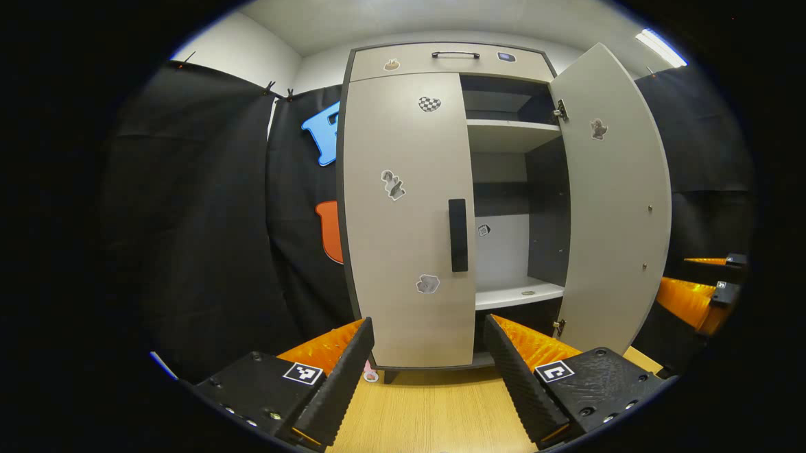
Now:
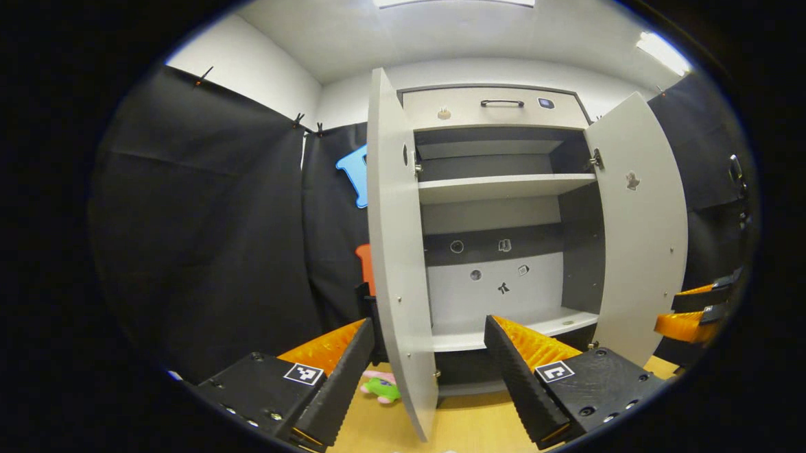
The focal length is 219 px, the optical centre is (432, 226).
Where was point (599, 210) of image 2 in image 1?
[564, 164]
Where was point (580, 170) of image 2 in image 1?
[543, 122]
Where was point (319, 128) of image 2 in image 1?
[290, 93]
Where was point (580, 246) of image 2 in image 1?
[546, 207]
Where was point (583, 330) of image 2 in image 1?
[546, 303]
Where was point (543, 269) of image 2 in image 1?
[506, 232]
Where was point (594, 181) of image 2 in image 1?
[559, 134]
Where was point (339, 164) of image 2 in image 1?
[304, 125]
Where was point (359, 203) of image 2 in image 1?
[322, 161]
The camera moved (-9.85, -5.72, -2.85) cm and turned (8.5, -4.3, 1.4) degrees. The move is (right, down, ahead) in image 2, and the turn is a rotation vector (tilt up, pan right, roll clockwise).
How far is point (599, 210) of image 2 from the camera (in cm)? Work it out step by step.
Match in image 1: (564, 164)
Lens distortion: too large to triangulate
Depth ≈ 45.4 cm
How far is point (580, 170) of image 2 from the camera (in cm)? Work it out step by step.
Match in image 1: (543, 122)
Lens distortion: too large to triangulate
Depth ≈ 50.9 cm
